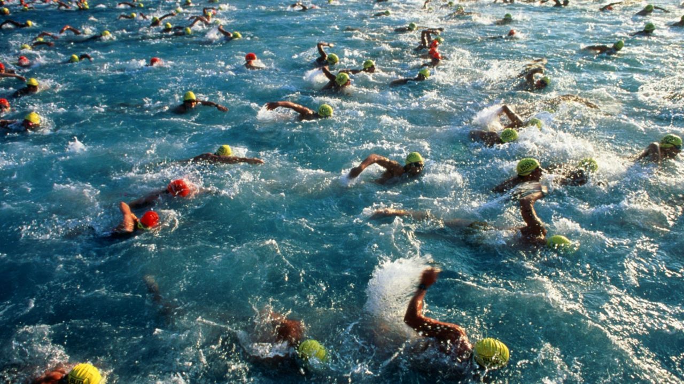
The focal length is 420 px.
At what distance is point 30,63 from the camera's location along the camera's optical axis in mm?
16359

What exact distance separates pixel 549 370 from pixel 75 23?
27096 millimetres

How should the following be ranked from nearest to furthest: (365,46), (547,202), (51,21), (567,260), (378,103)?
(567,260), (547,202), (378,103), (365,46), (51,21)

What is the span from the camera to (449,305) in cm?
587

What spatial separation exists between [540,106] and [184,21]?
783 inches

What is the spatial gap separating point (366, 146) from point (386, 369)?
19.9 ft

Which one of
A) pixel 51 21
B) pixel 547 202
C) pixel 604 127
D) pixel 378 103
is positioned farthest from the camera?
pixel 51 21

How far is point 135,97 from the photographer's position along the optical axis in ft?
44.0

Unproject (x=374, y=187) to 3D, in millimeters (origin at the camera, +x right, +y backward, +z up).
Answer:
(667, -8578, 88)

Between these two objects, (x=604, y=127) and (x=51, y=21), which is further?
(x=51, y=21)

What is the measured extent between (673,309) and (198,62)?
53.6ft

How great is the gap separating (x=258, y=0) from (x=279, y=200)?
965 inches

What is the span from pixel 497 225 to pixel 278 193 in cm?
427

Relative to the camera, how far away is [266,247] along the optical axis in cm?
709

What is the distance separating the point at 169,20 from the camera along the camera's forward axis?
23.7 metres

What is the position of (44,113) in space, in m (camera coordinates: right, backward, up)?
(-8.82, -12.31, 2.33)

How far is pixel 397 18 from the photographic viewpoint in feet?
75.4

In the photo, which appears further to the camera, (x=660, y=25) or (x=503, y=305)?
(x=660, y=25)

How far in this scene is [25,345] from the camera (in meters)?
5.42

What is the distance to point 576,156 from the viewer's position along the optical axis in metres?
9.37

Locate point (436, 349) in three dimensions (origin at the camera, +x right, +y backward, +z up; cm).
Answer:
(116, -512, -193)

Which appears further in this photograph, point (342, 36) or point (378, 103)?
point (342, 36)

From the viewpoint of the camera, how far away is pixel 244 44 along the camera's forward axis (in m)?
18.8
